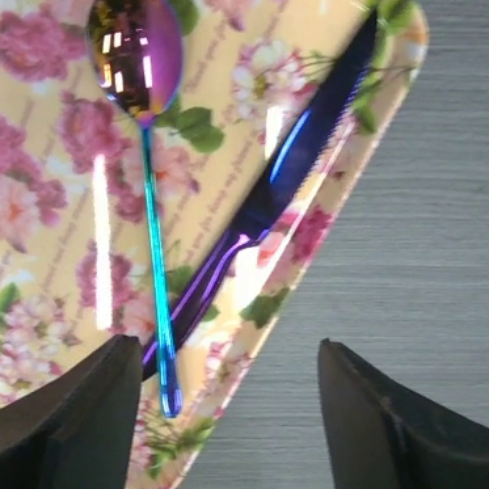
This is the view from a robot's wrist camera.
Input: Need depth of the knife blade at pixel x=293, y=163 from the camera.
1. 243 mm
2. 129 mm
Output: 1
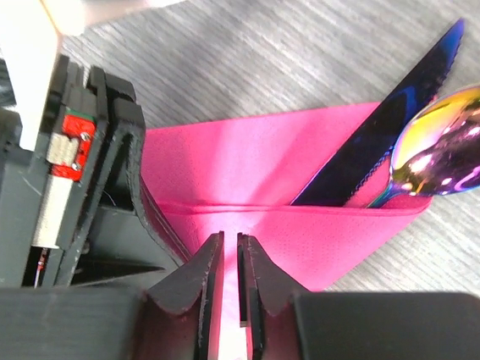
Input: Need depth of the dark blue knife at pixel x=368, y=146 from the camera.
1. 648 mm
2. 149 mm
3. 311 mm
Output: 2
